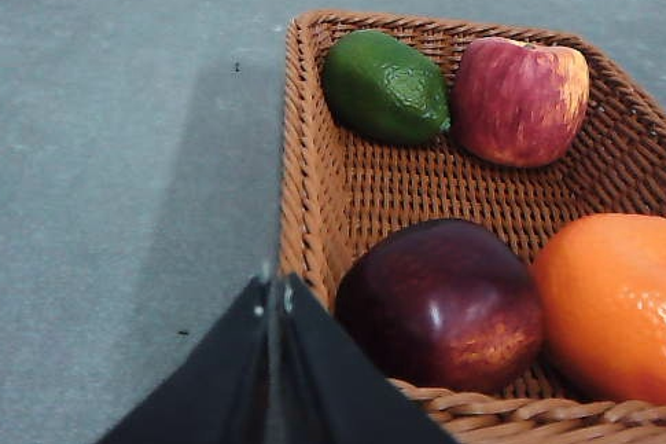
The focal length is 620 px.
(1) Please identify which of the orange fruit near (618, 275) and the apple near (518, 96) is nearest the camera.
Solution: orange fruit
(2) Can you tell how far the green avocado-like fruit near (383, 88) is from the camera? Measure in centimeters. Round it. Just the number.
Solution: 35
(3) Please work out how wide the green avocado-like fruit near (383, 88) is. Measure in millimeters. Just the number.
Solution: 57
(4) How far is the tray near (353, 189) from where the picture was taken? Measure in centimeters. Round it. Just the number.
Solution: 33
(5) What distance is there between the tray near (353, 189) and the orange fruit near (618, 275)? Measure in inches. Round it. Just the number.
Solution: 6
